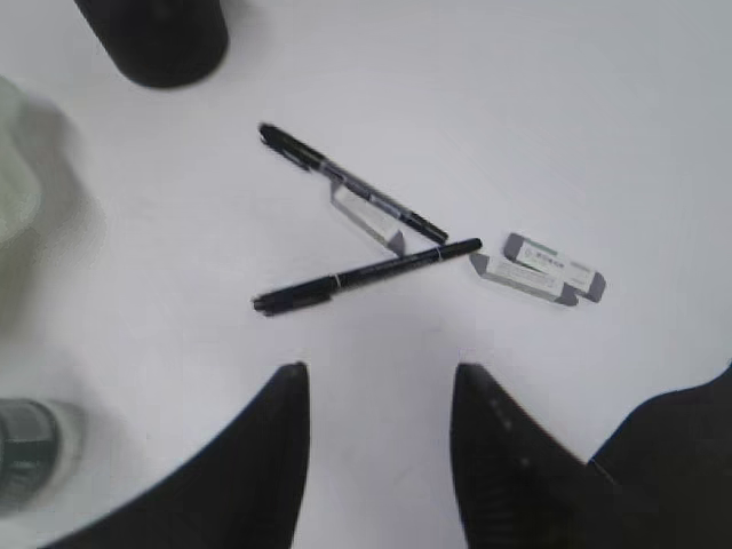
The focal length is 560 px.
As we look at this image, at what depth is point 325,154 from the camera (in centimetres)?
35.5

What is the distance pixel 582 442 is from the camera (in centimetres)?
31.3

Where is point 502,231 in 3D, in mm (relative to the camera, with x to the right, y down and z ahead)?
(84, -14, 346)

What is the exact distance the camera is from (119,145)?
1.151ft

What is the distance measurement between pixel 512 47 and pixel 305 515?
31.9 cm

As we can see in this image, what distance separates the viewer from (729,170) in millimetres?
366

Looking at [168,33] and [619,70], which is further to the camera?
[619,70]

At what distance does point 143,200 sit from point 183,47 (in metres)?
0.096

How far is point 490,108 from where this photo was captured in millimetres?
371

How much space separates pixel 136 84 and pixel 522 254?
26.6 cm

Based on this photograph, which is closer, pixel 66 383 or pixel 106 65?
pixel 66 383

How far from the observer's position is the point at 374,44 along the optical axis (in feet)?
1.251

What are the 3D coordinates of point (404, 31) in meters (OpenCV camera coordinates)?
(0.026, -0.152, 0.385)

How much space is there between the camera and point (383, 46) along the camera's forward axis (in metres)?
0.381

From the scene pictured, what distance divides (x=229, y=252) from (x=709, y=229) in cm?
29.6

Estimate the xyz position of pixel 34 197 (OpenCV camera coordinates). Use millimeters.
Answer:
(-167, -29, 287)

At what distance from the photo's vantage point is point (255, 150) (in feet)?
1.162

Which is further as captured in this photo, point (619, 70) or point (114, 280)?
point (619, 70)

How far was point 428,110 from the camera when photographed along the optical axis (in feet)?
1.208

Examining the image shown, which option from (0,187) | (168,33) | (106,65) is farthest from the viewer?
(106,65)

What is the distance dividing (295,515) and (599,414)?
0.260m

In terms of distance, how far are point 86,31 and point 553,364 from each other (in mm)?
363

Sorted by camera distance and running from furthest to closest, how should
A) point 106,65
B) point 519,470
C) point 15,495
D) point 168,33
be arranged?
point 106,65
point 168,33
point 15,495
point 519,470
